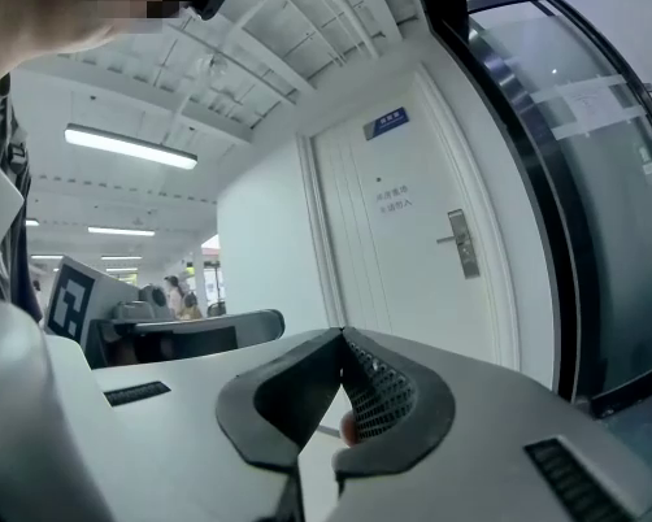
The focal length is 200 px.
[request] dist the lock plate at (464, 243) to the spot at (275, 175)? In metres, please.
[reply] 1.38 meters
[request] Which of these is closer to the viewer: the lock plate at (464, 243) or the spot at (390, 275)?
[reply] the lock plate at (464, 243)
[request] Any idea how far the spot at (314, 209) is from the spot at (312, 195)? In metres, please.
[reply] 0.10 meters
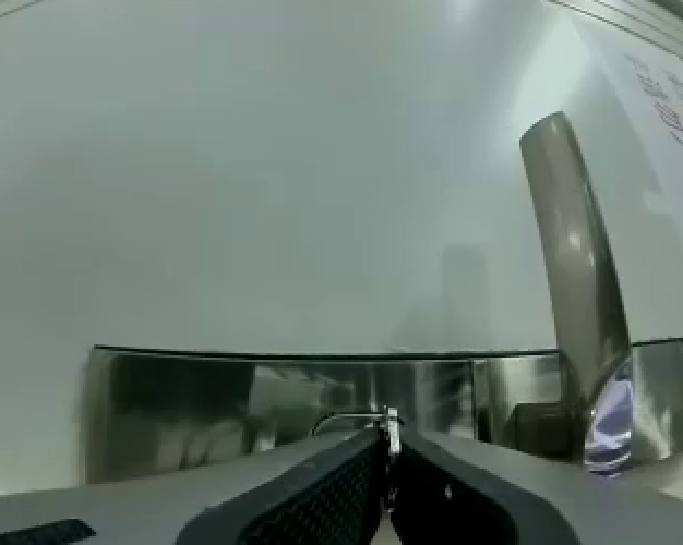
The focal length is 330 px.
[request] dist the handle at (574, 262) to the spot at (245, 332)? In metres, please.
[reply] 0.14 meters
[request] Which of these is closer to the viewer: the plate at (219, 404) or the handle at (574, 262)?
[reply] the handle
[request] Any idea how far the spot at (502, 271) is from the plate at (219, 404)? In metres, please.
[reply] 0.15 meters
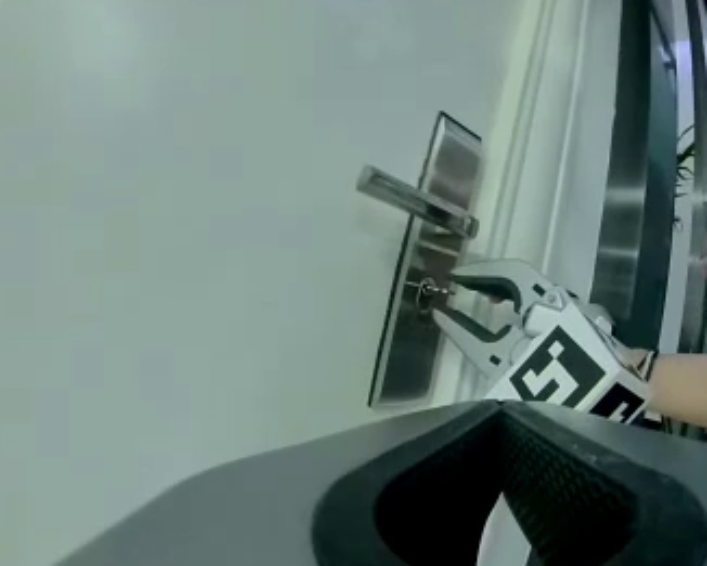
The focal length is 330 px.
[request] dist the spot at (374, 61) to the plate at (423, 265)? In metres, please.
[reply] 0.22 meters
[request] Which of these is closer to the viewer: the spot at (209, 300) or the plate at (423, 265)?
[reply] the spot at (209, 300)
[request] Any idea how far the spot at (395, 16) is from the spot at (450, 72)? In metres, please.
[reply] 0.09 meters
